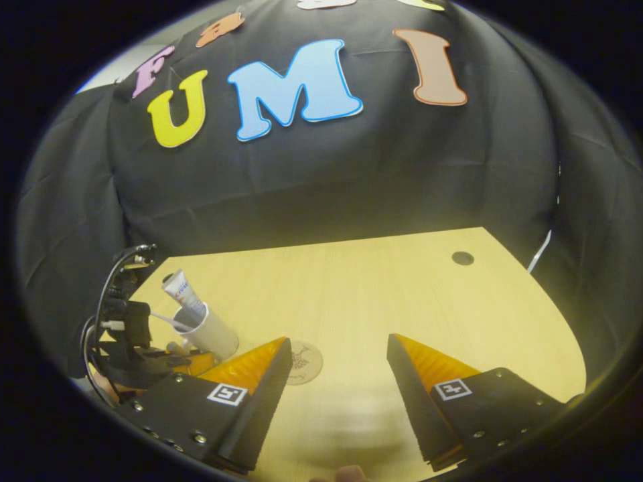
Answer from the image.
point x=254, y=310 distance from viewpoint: 0.398 m
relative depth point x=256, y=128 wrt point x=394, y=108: 0.117 m
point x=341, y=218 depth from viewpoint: 0.595 m
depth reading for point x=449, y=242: 0.496 m
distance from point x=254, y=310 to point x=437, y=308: 0.347 m
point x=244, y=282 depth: 0.500 m
